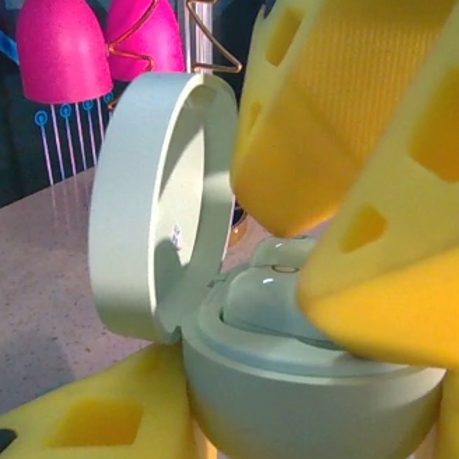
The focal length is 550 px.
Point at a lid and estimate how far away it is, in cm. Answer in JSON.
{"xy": [175, 227], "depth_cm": 9.4}
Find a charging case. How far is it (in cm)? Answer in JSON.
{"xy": [300, 409], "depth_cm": 6.4}
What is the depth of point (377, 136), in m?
0.092
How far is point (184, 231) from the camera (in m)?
0.099
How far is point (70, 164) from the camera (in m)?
0.690
